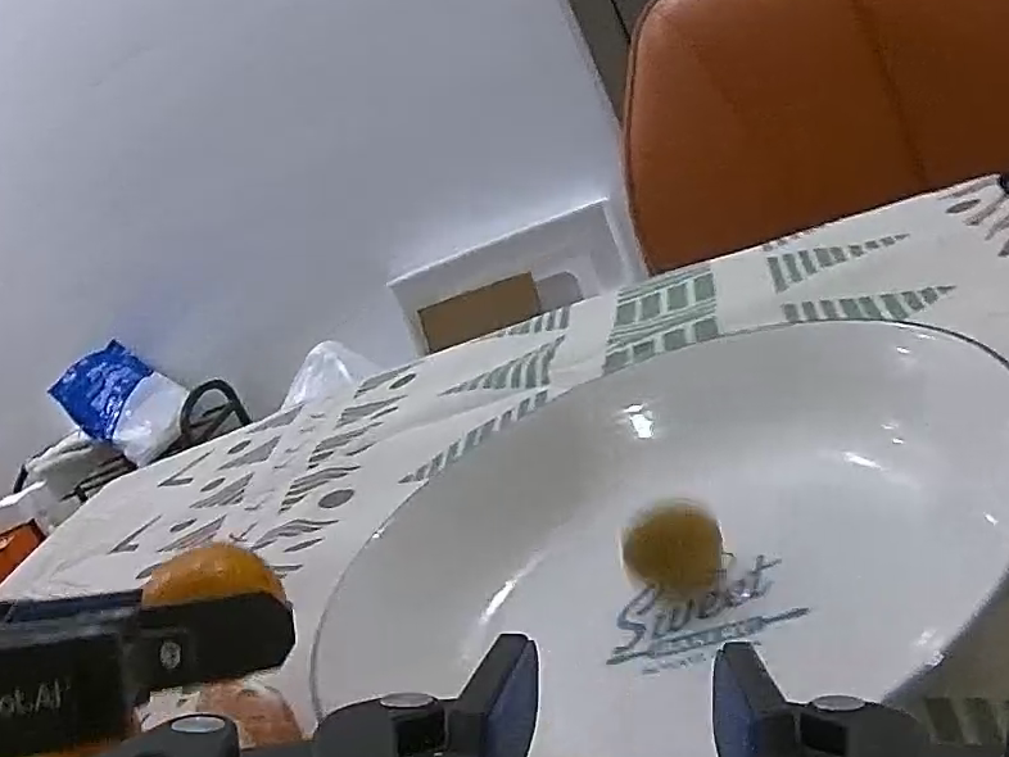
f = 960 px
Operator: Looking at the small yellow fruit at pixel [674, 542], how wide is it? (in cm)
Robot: It's about 2.8 centimetres across.
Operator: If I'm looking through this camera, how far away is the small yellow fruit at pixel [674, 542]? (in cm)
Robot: Roughly 26.7 centimetres from the viewpoint.
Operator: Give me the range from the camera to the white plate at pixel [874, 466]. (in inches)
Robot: It's roughly 10.9 inches from the lens.
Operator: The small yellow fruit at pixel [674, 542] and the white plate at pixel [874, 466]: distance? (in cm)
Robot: ~6.4 centimetres
